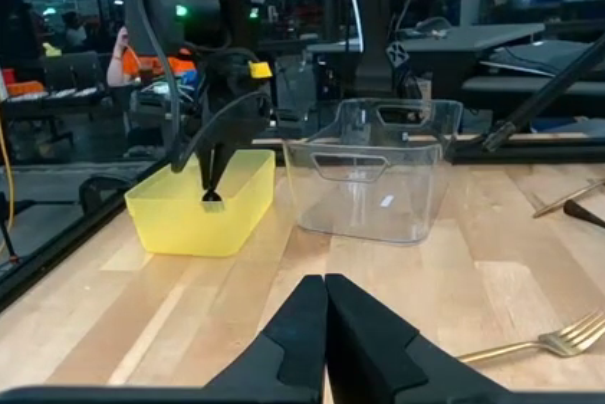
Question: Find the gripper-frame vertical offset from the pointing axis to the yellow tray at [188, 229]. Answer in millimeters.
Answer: Shift 125 millimeters down.

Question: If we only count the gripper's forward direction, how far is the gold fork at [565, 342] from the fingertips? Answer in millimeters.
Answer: Estimated 185 millimeters.

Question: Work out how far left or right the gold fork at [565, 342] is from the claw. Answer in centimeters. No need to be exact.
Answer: From here, 20 centimeters to the right.

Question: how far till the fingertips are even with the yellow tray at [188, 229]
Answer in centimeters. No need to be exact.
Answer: Approx. 35 centimeters.

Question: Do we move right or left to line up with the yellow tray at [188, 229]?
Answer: That's left.

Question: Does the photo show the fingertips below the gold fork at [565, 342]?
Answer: No.

